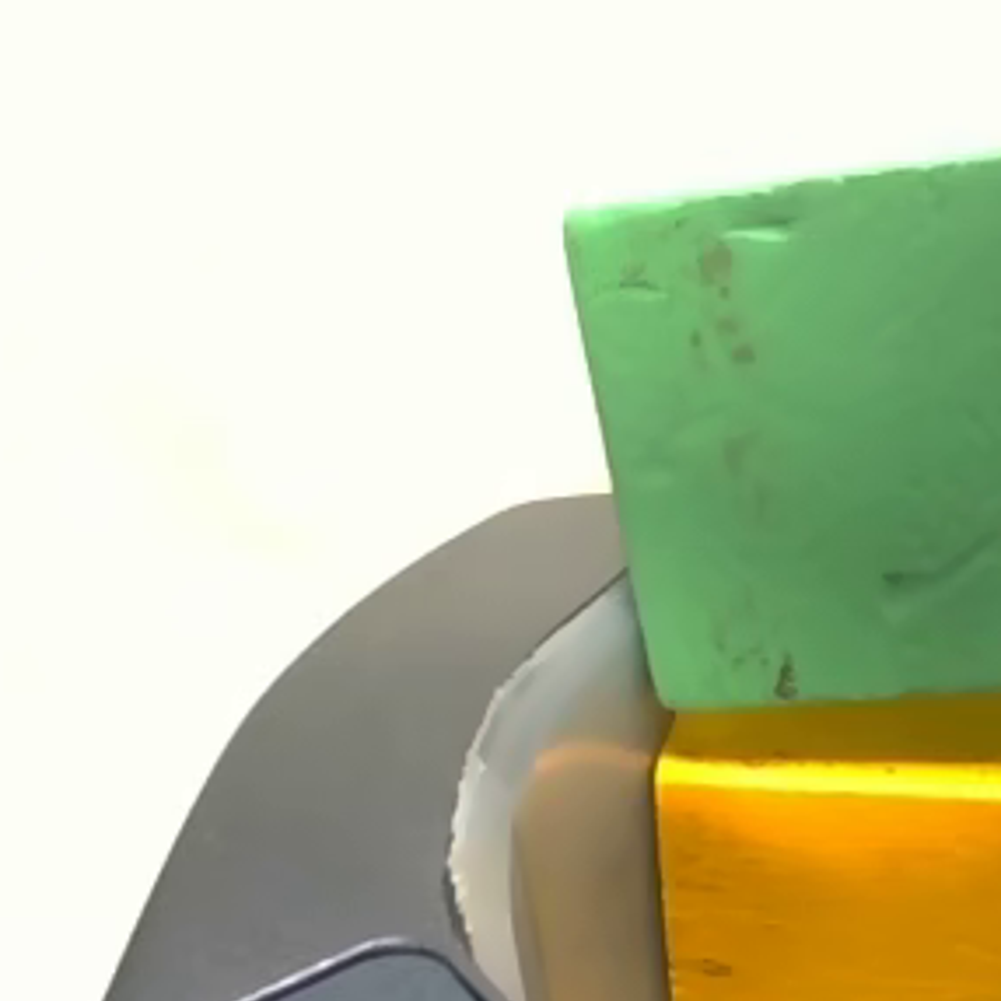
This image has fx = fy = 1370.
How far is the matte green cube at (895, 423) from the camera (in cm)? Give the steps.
Physical span ≈ 3.5 cm
Endpoints: (868, 177), (925, 692)
Span in the image = √((925 - 868)² + (692 - 177)²) = 518 px
Depth = focal length × physical span / span in the image = 1370 × 3.5 / 518 = 9.3 cm
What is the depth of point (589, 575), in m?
0.102
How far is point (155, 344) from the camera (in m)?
0.187
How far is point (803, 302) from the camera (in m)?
0.085
